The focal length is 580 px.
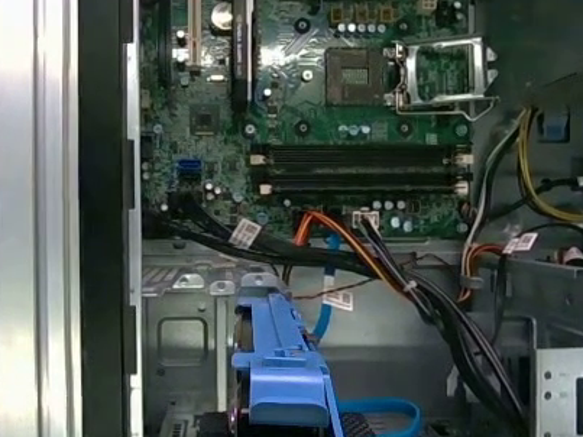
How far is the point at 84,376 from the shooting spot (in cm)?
25.1

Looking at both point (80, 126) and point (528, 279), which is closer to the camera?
point (80, 126)

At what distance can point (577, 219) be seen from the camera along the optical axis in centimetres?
40.3

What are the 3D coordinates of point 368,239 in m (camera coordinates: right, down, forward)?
(0.051, 0.014, 0.389)

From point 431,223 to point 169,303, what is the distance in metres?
0.204

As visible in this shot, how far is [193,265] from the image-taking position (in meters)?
0.410

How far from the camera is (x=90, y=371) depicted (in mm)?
251

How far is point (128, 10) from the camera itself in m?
0.257

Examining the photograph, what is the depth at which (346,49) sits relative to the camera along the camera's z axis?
426 mm

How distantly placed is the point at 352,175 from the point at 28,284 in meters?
0.253

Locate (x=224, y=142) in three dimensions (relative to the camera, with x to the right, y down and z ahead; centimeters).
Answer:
(-4.9, -5.5, 41.5)

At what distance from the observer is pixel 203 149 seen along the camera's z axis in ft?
1.354

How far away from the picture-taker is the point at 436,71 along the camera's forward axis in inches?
17.13

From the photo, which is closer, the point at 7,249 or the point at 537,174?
the point at 7,249

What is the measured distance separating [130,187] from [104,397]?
9.6 centimetres

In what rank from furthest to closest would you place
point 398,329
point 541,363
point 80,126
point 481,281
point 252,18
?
point 398,329 → point 481,281 → point 252,18 → point 541,363 → point 80,126

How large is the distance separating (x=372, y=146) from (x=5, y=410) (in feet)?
1.106

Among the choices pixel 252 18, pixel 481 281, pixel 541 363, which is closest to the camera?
pixel 541 363

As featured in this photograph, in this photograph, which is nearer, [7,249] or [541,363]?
[541,363]

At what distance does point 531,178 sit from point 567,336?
0.167 metres

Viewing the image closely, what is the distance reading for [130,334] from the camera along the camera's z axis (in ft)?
0.850

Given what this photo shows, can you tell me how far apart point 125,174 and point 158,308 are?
0.191 meters

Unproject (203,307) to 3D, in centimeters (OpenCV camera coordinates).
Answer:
(-6.6, 6.7, 42.6)
